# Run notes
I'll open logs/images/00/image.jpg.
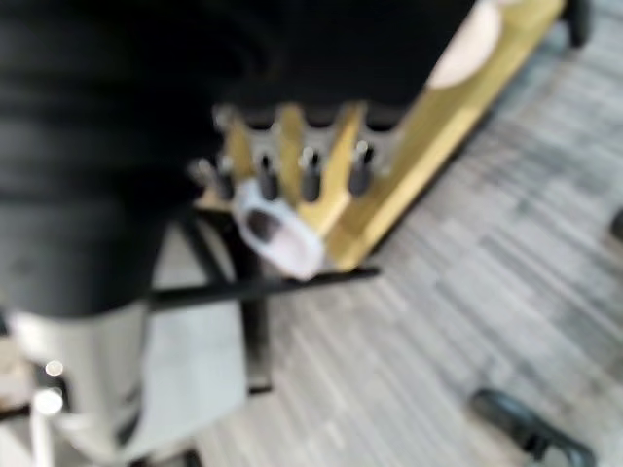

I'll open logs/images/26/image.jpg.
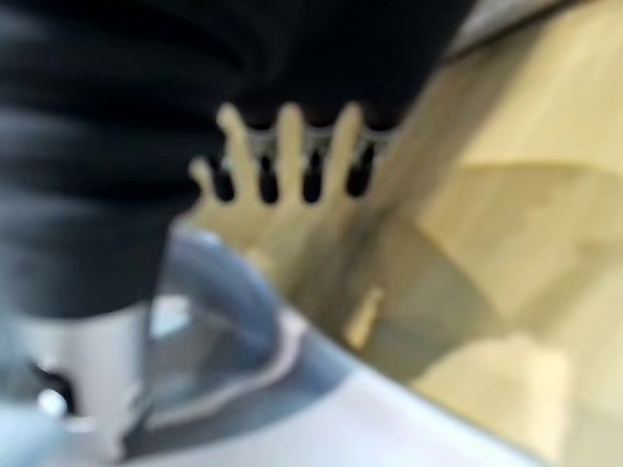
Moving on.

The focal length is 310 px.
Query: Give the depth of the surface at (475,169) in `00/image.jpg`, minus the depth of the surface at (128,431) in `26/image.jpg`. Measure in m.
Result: 0.538 metres
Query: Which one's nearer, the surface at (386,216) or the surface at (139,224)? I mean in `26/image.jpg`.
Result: the surface at (139,224)
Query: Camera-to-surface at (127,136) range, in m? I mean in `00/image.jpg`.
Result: roughly 0.061 metres
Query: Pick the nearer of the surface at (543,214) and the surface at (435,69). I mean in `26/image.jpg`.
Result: the surface at (435,69)
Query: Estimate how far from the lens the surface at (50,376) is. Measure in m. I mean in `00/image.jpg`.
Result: roughly 0.104 metres
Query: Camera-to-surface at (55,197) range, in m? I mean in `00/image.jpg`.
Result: roughly 0.066 metres
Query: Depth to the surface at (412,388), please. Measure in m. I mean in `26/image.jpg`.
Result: roughly 0.142 metres
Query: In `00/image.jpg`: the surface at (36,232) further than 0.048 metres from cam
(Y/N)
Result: Y
